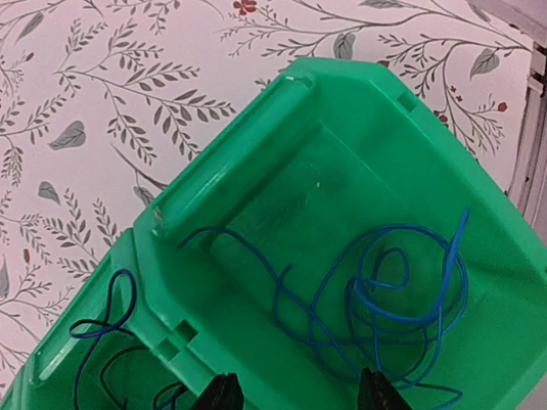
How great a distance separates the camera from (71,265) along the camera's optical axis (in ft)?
0.647

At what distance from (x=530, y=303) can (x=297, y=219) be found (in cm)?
13.0

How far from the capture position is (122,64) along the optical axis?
203 mm

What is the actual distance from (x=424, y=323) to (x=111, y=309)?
169mm

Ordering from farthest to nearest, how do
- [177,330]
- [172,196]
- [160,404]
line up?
[160,404] → [172,196] → [177,330]

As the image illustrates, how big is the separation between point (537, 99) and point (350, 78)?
0.184 meters

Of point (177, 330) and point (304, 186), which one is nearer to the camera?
point (177, 330)

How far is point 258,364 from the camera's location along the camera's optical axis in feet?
0.399

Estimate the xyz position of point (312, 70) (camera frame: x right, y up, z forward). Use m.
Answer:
(0.017, 0.062, 0.152)

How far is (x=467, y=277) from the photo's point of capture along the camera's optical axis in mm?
175

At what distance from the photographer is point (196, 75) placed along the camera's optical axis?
19.9cm

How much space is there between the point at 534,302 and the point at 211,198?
0.158 m

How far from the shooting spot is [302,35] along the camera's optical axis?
197 mm

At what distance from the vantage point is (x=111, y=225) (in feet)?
0.646

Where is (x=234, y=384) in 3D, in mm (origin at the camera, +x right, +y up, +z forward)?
(-11, -50, 89)

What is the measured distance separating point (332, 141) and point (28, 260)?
0.709 feet

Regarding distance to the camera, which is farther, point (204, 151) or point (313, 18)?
point (313, 18)

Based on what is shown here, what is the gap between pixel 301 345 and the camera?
0.183m

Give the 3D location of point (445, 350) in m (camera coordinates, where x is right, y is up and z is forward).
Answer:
(0.093, -0.079, 0.163)

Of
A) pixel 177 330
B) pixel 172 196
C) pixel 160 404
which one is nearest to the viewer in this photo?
pixel 177 330

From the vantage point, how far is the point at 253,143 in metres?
0.151

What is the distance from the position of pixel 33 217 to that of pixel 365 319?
22.4 centimetres

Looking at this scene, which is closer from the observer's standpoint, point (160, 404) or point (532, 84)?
point (160, 404)
